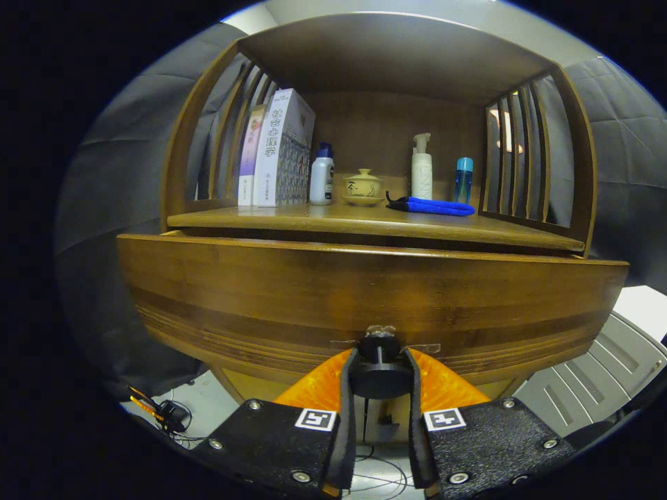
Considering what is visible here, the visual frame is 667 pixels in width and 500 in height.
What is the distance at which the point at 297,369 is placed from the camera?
0.159 metres

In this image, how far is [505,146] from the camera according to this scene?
32.9 cm

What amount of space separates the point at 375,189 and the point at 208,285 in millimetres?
343

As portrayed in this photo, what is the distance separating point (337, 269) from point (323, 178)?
0.999 ft

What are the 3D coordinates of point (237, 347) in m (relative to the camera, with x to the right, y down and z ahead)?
(-0.089, 0.094, 0.170)

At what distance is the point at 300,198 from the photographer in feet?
1.505

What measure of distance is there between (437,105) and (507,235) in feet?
1.588

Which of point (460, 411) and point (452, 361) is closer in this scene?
point (460, 411)

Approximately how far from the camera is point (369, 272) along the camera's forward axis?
0.464 ft

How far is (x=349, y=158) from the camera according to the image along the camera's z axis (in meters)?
0.502

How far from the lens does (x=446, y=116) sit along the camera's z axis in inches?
16.88

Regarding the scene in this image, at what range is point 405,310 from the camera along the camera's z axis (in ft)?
0.465

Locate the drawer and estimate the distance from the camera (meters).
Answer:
(374, 292), 0.143 meters

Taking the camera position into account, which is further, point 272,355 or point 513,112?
point 513,112

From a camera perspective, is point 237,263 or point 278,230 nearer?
point 237,263

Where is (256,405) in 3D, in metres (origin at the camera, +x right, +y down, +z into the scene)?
(-0.038, 0.073, 0.070)

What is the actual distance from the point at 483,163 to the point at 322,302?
21.98 inches

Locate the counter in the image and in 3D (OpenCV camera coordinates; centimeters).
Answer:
(360, 221), at (2.4, -3.0, 20.4)

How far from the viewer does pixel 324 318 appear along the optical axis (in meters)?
0.152
